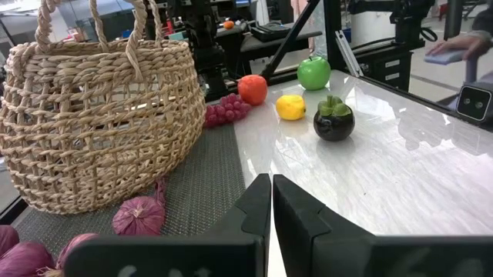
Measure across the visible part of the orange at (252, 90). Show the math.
True size ≈ 5.9 cm
Edge pixels: (238, 90), (266, 90)
Size in the image = 266 - 238 = 28 px
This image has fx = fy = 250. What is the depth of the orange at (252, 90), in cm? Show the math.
Distance from the camera = focal length * true size / size in the image = 250 * 5.9 / 28 = 52.7 cm
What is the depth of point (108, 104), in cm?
27.7
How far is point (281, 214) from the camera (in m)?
0.085
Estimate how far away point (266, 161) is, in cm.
32.2
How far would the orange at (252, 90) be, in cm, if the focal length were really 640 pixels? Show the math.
Distance from the camera = focal length * true size / size in the image = 640 * 5.9 / 28 = 134.9 cm
